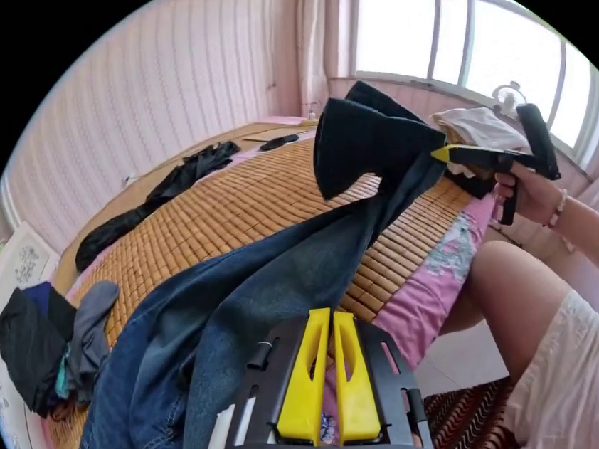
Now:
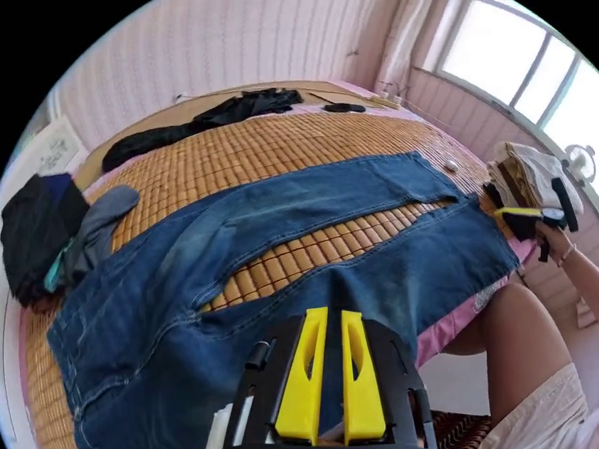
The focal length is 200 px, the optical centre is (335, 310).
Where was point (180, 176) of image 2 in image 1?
[149, 257]
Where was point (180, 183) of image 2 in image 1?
[151, 265]
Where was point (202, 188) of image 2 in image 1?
[172, 263]
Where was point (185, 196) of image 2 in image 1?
[159, 276]
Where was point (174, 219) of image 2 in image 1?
[157, 299]
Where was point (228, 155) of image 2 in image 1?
[187, 224]
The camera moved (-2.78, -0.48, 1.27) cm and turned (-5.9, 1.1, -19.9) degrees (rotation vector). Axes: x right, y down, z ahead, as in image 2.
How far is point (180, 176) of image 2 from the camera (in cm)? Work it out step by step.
In image 1: (149, 257)
Lens distortion: too large to triangulate
Depth by eye ≈ 30.8 cm
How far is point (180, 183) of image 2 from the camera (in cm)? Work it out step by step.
In image 1: (151, 265)
Lens distortion: too large to triangulate
Depth by eye ≈ 29.8 cm
